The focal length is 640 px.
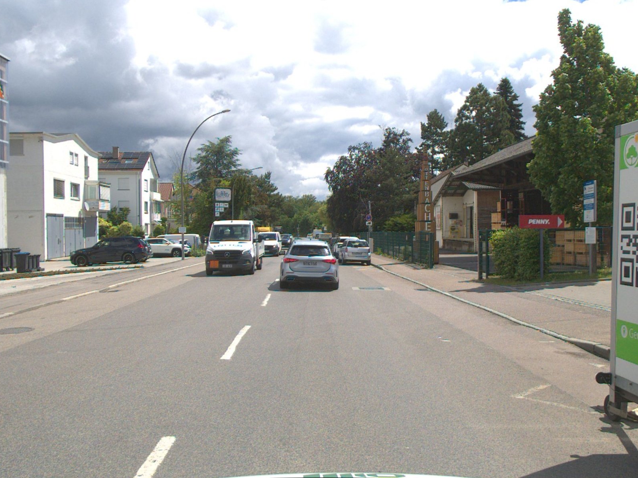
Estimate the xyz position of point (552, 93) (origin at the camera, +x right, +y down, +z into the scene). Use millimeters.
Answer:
(7649, -4562, 21054)

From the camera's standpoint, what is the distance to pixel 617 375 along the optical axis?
189 inches

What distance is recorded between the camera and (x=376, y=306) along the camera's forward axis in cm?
1521

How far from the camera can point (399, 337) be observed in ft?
33.7

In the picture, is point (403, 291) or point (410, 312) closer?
point (410, 312)

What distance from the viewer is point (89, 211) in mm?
59792

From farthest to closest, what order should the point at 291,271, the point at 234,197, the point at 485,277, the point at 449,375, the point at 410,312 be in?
1. the point at 234,197
2. the point at 485,277
3. the point at 291,271
4. the point at 410,312
5. the point at 449,375

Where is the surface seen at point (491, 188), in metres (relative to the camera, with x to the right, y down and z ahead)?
(13.55, -3.80, 50.44)

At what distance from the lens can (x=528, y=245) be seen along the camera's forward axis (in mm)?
20171

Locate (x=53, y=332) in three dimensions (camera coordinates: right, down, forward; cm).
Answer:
(-455, 153, 1103)

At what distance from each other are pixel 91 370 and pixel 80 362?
0.65m

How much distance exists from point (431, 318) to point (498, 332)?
2.21 metres

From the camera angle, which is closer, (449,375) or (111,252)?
(449,375)

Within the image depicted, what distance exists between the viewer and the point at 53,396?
6.33 metres

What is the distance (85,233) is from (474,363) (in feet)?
186

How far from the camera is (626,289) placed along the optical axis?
469cm

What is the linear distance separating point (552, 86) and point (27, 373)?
18581mm

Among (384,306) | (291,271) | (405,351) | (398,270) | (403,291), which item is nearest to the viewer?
(405,351)

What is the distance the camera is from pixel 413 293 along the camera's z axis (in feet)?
61.9

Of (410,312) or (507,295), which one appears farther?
(507,295)

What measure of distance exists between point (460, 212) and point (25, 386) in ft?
192

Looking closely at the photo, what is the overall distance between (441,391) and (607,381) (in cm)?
205

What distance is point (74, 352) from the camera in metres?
8.94
